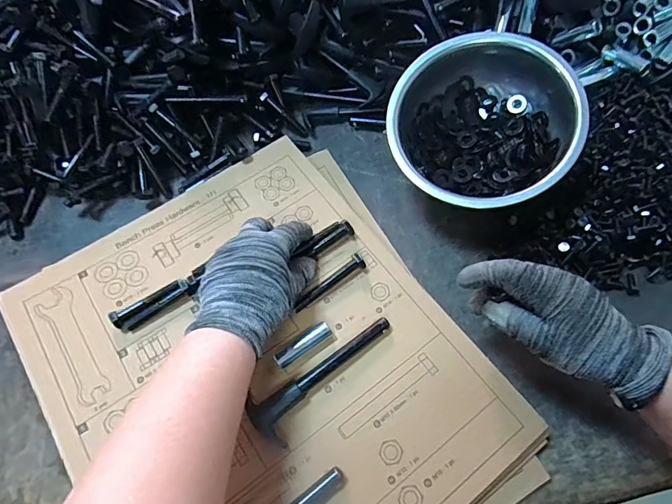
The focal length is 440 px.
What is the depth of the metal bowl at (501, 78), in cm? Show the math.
Opposite edges: (386, 119), (590, 119)
Physical size ≈ 19.3 cm
Apparent size = 590 − 386 = 204 px
Depth = focal length × physical size / apparent size = 440 × 19.3 / 204 = 41.6 cm
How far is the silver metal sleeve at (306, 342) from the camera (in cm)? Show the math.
Opposite edges: (276, 364), (329, 326)
Physical size ≈ 5.4 cm
Apparent size = √((329 − 276)² + (364 − 326)²) = 65 px
Depth = focal length × physical size / apparent size = 440 × 5.4 / 65 = 36.6 cm
